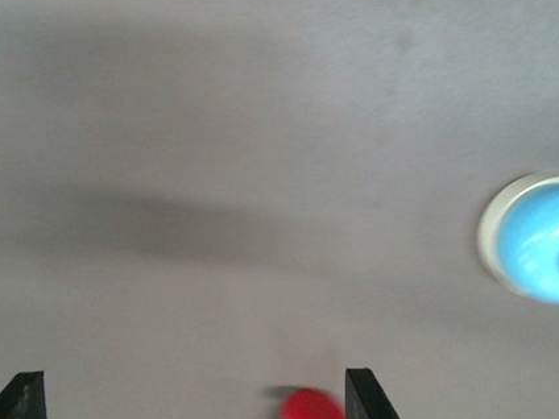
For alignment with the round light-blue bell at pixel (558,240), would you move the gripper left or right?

right

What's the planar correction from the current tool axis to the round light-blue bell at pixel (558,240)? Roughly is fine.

right by 16 centimeters, up by 3 centimeters

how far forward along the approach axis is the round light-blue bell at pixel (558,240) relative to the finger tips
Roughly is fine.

7 centimeters

